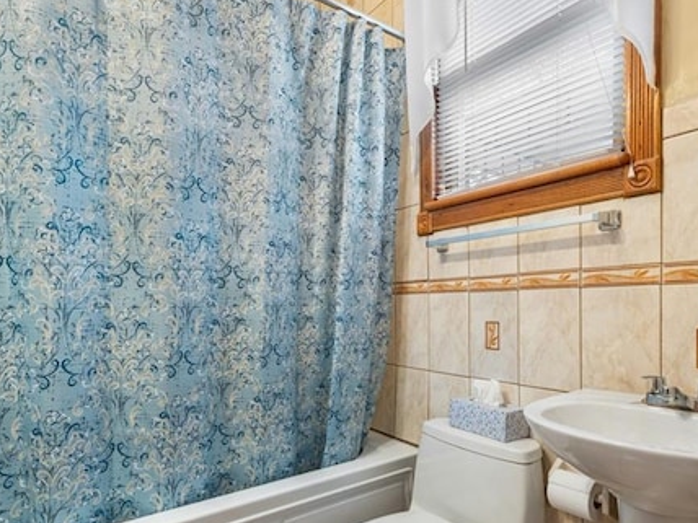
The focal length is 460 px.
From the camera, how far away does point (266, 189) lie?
1.54 metres

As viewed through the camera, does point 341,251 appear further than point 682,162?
Yes

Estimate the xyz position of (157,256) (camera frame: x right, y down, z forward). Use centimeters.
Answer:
(-53, -1, 134)

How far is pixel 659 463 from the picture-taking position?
65cm

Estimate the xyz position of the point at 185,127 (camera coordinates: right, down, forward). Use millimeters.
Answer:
(-472, -386, 1408)

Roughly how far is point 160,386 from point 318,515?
635 mm

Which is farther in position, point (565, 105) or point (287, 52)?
point (287, 52)

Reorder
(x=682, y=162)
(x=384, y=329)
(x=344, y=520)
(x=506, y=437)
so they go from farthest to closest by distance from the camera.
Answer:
(x=384, y=329) > (x=344, y=520) > (x=506, y=437) > (x=682, y=162)

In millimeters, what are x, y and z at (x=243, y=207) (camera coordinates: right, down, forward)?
(-330, -168, 1509)

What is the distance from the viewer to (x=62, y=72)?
124cm

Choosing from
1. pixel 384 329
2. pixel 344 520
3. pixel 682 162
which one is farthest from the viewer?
pixel 384 329

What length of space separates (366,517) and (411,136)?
50.7 inches

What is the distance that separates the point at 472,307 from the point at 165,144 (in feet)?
3.49

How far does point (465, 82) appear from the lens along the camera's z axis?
1.64m

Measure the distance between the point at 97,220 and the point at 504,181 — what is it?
1.19 meters

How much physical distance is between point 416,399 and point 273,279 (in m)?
0.74

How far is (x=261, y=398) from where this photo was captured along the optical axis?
1.49 m

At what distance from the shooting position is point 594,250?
3.84 ft

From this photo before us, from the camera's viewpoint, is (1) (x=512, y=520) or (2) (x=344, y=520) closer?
(1) (x=512, y=520)

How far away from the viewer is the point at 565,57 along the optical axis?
132 cm

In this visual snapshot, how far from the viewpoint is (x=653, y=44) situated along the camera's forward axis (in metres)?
1.05

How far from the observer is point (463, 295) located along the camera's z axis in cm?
155

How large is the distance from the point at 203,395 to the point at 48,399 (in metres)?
0.38
